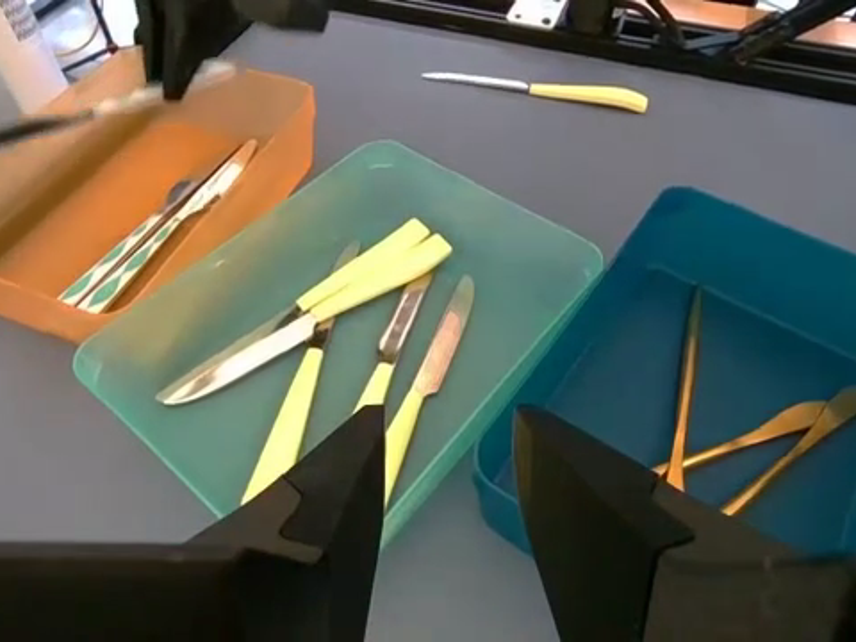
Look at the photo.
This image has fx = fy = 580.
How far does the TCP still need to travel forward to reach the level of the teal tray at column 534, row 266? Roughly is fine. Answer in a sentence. Measured along the approach axis, the fingertips are short of the teal tray at column 534, row 266 by 29 centimetres.
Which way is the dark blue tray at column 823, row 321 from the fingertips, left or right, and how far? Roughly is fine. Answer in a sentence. The left-right offset of the dark blue tray at column 823, row 321 with respect to the end effector is 27 centimetres to the right.
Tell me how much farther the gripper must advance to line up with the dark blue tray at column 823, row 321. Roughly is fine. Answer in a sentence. The approach depth from the fingertips to the dark blue tray at column 823, row 321 is about 25 centimetres.
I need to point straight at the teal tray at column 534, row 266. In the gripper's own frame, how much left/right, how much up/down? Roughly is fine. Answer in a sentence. The sideways and vertical offset from the gripper's axis to the teal tray at column 534, row 266 is 9 centimetres to the right and 4 centimetres down.
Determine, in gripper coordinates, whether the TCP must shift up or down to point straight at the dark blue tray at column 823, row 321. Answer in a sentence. To aim directly at the dark blue tray at column 823, row 321, the end effector must shift, in its own frame, down.
